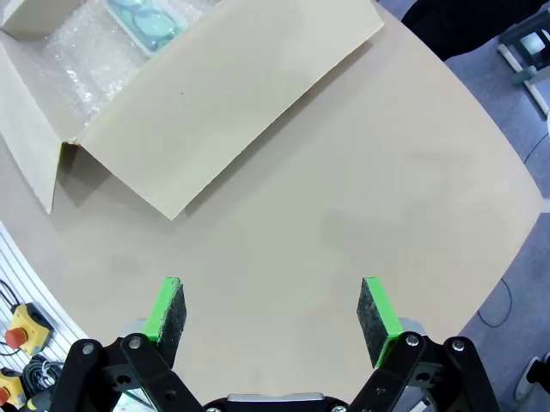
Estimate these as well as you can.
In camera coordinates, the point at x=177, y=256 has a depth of 34.4cm.
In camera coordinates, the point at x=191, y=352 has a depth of 34.5cm.
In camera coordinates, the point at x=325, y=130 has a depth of 34.0cm.
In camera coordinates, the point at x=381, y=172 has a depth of 34.1cm.
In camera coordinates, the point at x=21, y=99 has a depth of 24.3cm.
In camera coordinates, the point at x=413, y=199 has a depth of 34.1cm.
